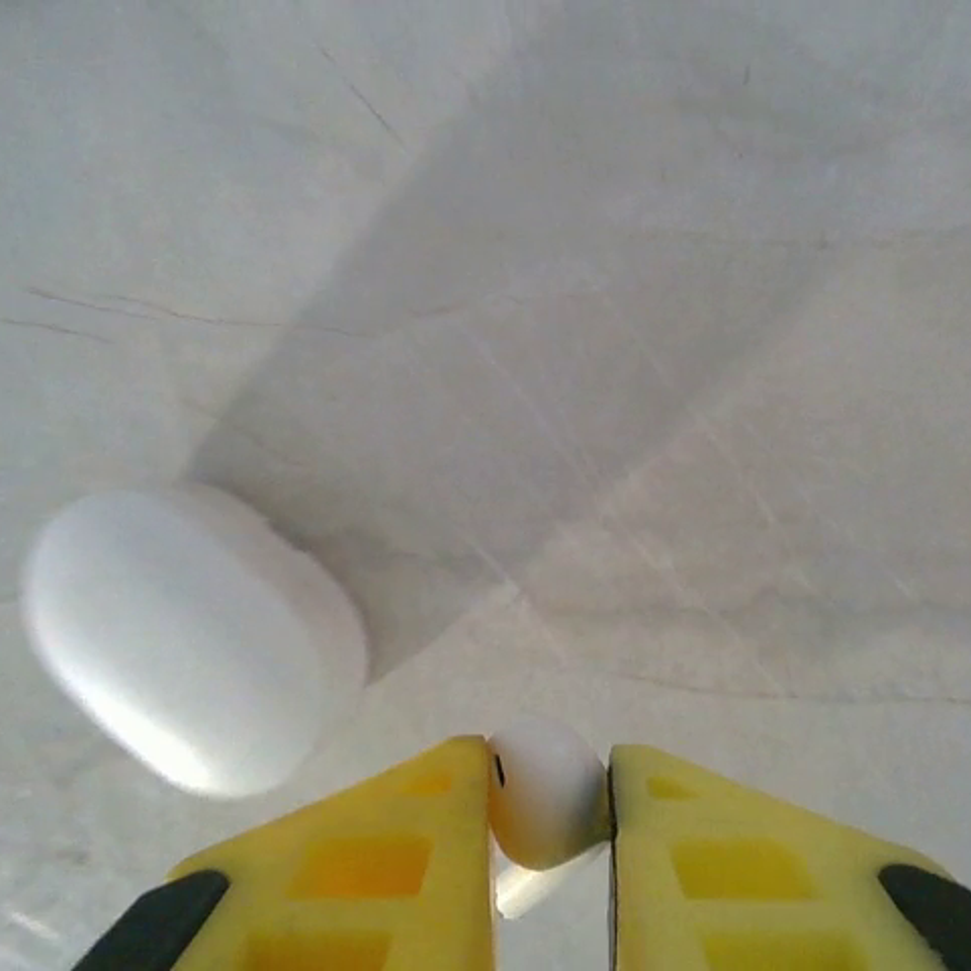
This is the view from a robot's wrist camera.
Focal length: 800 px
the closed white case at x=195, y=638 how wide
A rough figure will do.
6 cm.

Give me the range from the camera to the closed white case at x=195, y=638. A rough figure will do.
13 cm.

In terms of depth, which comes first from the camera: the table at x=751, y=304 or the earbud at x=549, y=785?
The earbud.

